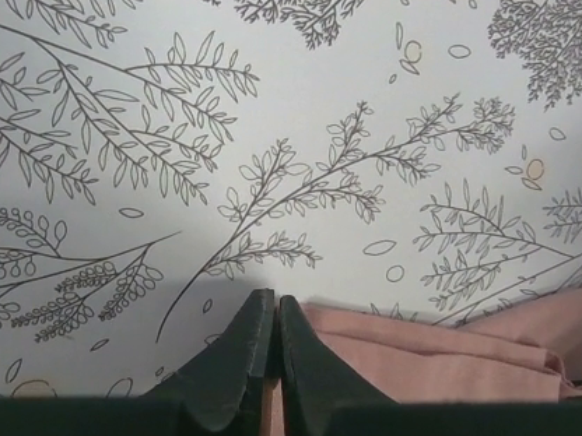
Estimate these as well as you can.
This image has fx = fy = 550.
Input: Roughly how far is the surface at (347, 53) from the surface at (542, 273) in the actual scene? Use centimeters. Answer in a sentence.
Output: They're about 11.2 centimeters apart.
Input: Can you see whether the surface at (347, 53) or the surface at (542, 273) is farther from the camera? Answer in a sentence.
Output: My answer is the surface at (542, 273).
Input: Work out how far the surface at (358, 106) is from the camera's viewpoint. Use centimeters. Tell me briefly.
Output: 15.6 centimeters, roughly.
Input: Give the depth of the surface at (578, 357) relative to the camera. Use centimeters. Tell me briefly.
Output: Somewhere near 21.1 centimeters.
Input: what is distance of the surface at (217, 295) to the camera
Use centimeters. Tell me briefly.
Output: Roughly 15.1 centimeters.
